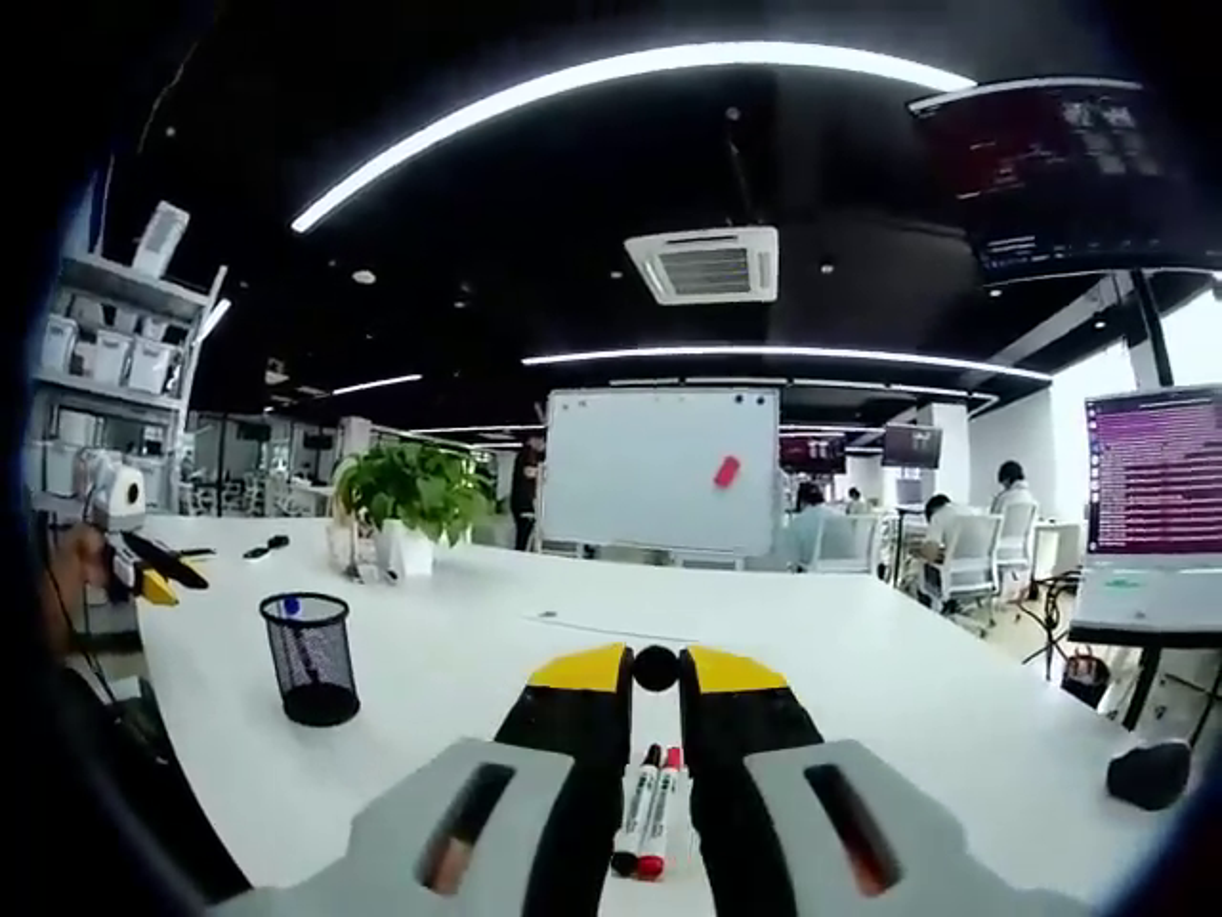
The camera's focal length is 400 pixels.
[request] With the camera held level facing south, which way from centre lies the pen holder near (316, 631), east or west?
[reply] east
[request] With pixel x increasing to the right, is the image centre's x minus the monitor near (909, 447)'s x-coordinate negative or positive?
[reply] negative
